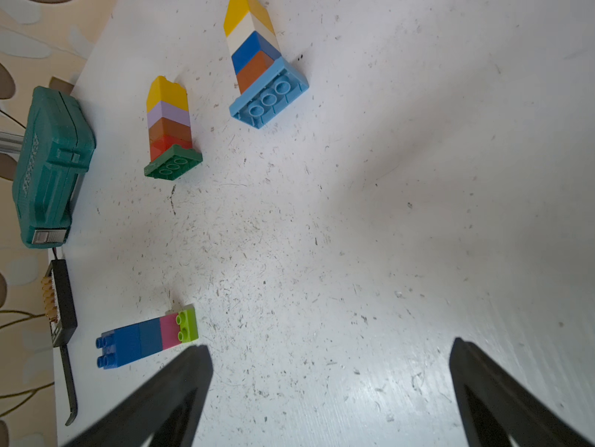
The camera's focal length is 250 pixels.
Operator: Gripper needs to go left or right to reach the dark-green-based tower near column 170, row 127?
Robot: left
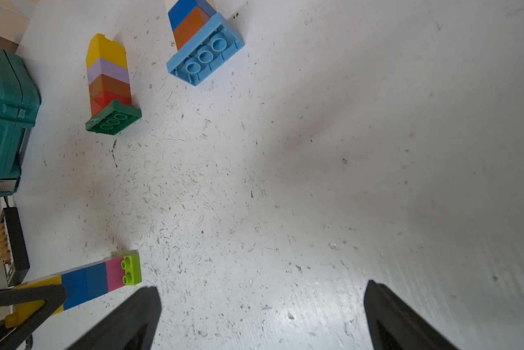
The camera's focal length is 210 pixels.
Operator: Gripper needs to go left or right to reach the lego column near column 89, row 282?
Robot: left
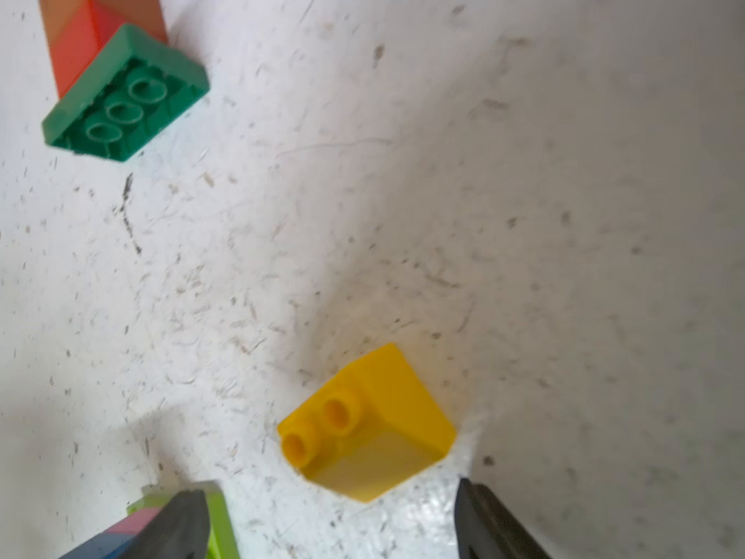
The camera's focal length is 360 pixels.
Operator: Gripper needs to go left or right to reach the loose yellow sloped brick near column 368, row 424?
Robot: right
